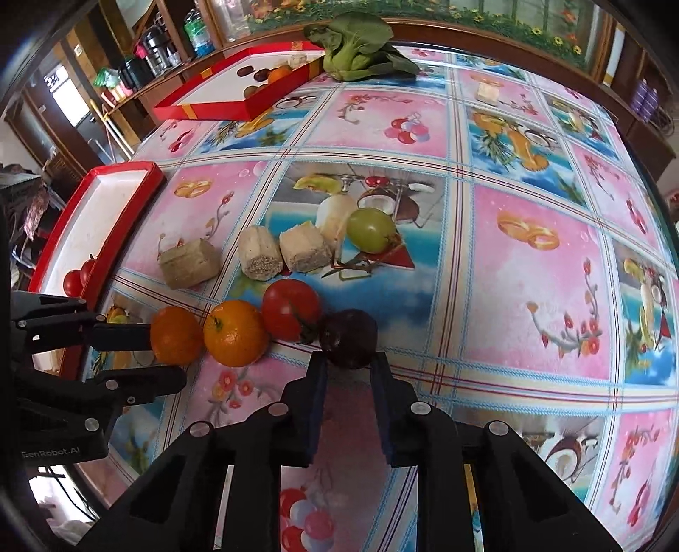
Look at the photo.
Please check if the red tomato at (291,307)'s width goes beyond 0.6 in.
Yes
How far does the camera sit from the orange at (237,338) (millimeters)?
Maybe 114 mm.
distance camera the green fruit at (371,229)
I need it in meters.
Approximately 0.136 m.
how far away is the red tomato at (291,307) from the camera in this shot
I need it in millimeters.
It's roughly 117 mm from the lens.
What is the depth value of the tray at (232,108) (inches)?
I'd estimate 9.0 in.
